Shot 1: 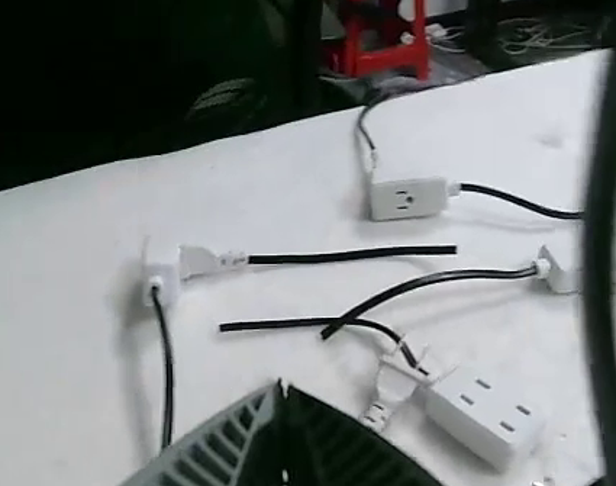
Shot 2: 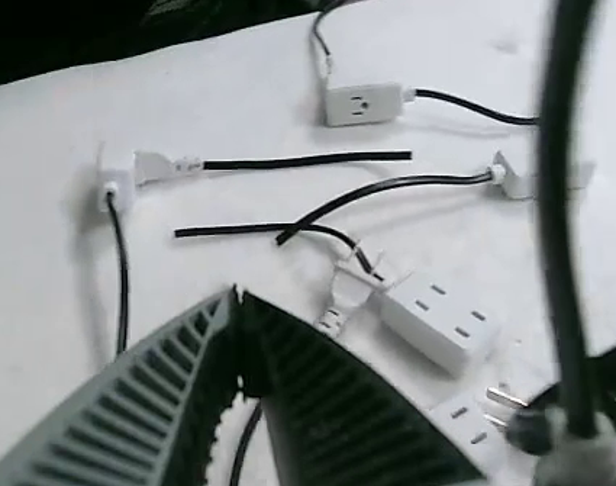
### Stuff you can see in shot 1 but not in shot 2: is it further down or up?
Up

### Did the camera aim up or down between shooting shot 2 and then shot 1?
Up

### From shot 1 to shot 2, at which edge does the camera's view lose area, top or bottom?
Top

